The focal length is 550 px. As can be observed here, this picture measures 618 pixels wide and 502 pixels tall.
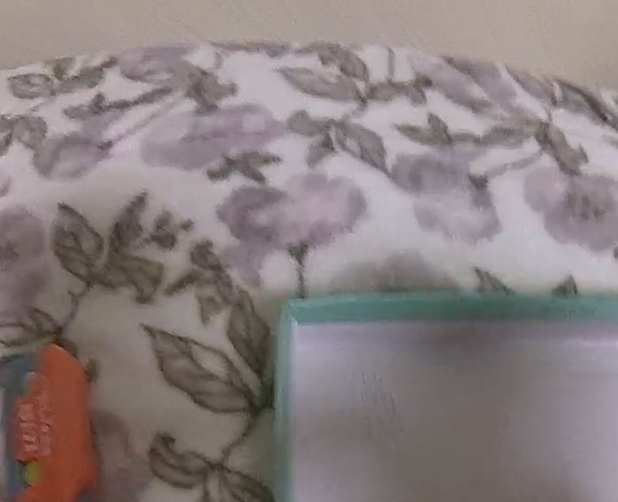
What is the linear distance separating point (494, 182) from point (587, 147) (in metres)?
0.08

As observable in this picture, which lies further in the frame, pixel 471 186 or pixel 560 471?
pixel 471 186

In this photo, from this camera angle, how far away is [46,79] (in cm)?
35.7

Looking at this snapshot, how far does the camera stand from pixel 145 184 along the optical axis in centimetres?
28.0

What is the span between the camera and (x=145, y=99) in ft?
1.07

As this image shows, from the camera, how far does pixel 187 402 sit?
0.21 m

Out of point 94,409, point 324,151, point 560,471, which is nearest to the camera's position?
point 560,471

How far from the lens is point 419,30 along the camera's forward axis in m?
0.35

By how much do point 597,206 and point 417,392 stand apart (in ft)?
0.50

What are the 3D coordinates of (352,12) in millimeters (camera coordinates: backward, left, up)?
(-351, -21, 165)

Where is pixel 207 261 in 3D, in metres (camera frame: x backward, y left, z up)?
(-0.249, 0.046, -0.003)

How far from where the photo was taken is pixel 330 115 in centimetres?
30.7

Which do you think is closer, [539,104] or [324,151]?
[324,151]

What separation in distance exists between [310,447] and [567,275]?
14.5cm

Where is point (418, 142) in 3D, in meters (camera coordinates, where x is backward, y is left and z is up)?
(-0.293, -0.057, 0.060)

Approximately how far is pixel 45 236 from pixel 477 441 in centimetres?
23.2

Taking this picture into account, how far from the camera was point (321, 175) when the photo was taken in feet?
0.91

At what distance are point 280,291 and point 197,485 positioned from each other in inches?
3.50

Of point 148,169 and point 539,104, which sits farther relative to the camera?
point 539,104

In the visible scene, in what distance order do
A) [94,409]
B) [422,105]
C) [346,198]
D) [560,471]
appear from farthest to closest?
[422,105]
[346,198]
[94,409]
[560,471]

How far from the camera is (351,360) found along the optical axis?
21.3cm

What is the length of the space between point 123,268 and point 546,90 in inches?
10.85

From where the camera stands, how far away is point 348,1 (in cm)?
34.6
